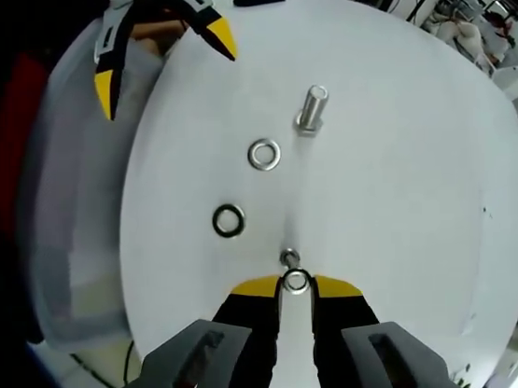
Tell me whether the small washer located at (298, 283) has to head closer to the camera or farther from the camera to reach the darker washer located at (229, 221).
Farther.
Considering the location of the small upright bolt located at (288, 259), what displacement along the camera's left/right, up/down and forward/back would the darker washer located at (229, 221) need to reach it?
Right: 0.063 m, down: 0.039 m and back: 0.006 m.
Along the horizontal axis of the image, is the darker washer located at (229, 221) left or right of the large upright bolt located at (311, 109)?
Left.
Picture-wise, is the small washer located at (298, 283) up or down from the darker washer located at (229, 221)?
Down.
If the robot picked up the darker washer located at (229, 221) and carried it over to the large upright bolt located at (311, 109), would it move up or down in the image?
Up.
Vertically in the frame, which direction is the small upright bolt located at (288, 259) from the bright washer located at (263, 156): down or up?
Down.
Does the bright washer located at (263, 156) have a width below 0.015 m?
No.
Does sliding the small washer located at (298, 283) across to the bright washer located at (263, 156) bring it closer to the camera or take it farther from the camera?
Farther.
